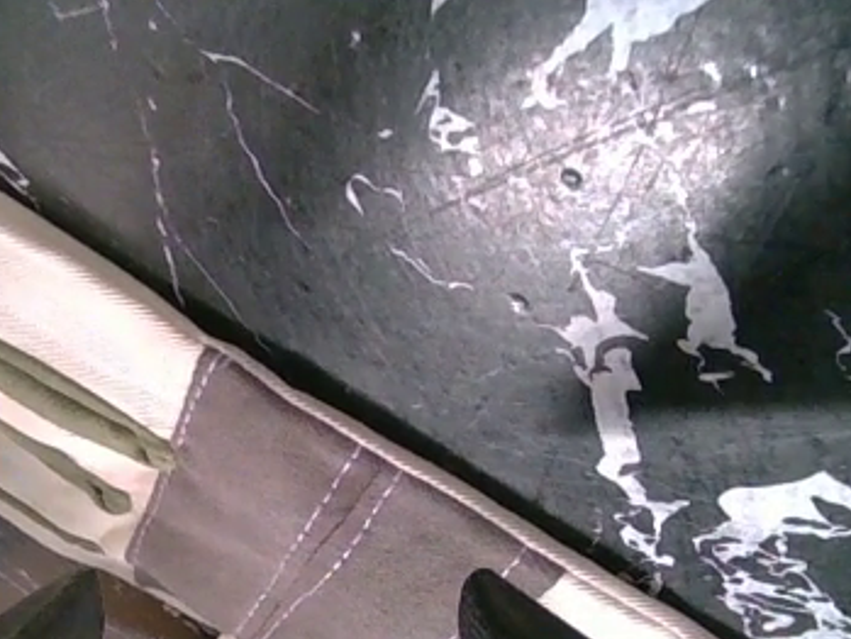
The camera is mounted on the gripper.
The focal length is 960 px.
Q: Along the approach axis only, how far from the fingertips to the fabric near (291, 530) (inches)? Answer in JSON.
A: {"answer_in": 1.3}
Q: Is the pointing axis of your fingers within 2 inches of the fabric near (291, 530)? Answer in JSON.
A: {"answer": true}
